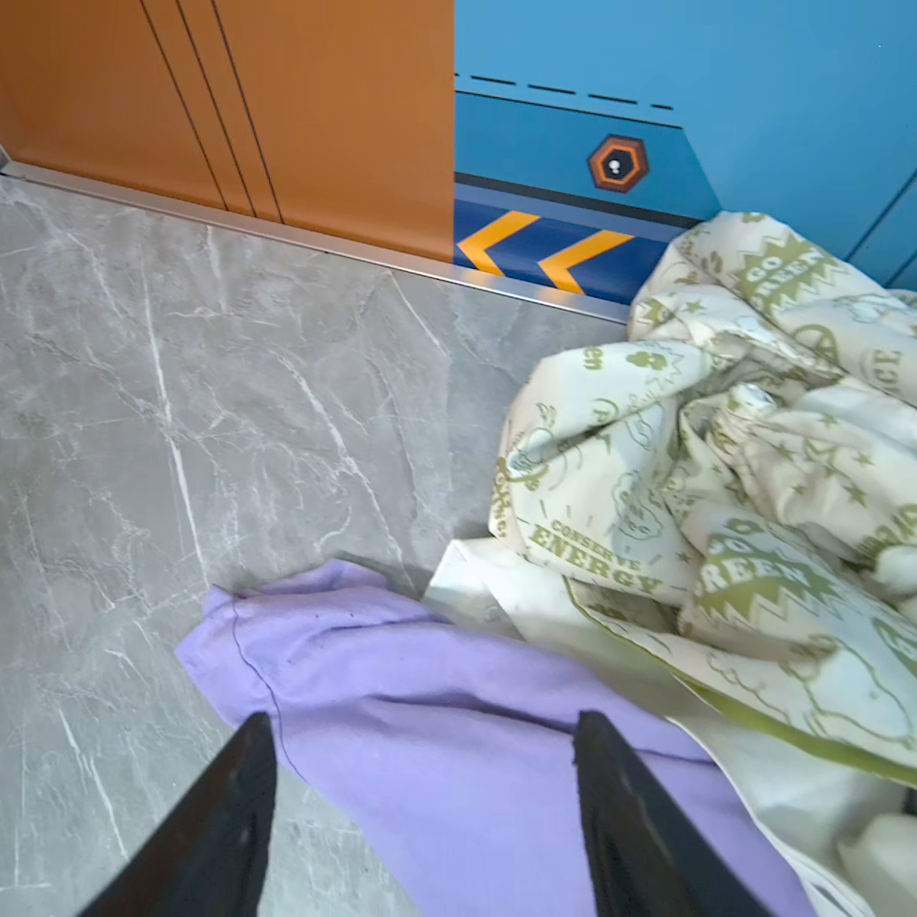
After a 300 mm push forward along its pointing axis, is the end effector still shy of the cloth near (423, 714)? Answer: no
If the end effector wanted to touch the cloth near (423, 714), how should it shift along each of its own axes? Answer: right by 2 mm, down by 177 mm, forward by 139 mm
